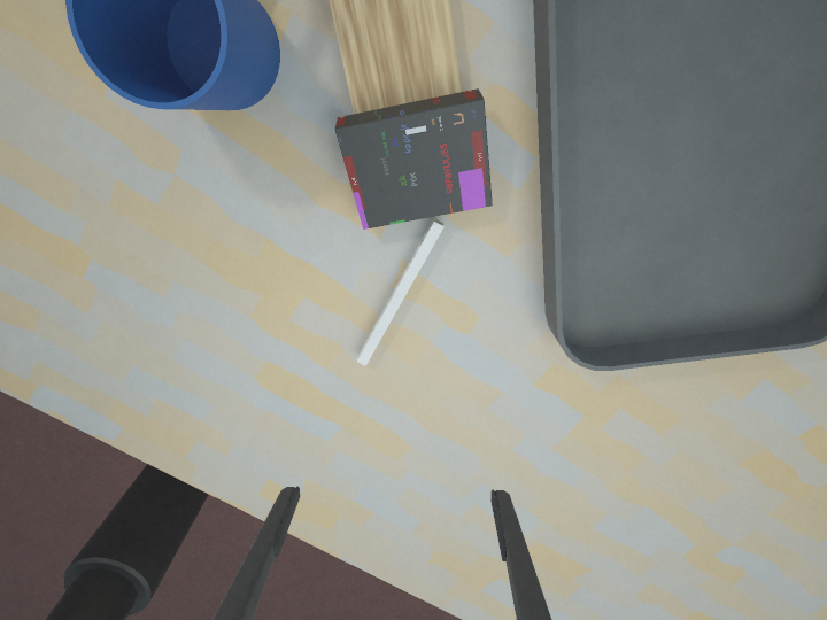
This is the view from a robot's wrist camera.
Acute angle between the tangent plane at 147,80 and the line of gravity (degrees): 0°
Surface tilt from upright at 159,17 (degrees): 0°
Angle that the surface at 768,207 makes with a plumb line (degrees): 90°
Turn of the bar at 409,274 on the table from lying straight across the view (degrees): 62°
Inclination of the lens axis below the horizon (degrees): 67°
